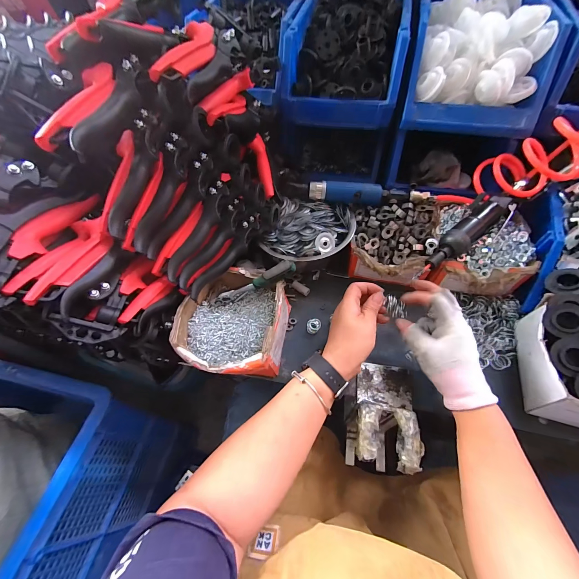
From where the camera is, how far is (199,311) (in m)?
0.429

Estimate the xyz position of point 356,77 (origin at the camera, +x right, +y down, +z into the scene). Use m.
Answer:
(0.113, -0.356, 0.449)

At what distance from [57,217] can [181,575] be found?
40.2 cm

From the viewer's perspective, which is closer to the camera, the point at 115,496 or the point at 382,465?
the point at 382,465

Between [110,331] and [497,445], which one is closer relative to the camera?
[497,445]

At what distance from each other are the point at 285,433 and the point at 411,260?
0.315 m

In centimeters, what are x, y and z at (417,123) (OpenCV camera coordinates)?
(21.3, -27.4, 44.2)

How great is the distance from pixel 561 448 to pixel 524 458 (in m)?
0.405

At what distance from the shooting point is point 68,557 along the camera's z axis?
0.463 m

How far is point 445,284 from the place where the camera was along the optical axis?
450 millimetres

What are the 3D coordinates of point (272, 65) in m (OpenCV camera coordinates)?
(-0.028, -0.373, 0.444)

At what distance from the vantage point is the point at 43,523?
390 millimetres

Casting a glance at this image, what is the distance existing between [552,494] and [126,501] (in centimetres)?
89.0

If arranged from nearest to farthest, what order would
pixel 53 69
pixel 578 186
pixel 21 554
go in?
pixel 53 69
pixel 21 554
pixel 578 186

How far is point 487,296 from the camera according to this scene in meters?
0.445

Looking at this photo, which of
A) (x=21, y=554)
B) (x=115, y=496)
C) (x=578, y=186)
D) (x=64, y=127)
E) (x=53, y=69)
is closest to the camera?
(x=64, y=127)

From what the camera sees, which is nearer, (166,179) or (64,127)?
(64,127)

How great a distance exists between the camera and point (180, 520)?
0.240 metres

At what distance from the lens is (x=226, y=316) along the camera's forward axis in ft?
1.393

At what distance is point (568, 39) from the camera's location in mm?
381

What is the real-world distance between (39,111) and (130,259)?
0.623 ft

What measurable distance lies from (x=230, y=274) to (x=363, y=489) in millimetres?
468

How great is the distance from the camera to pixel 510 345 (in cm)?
39.8
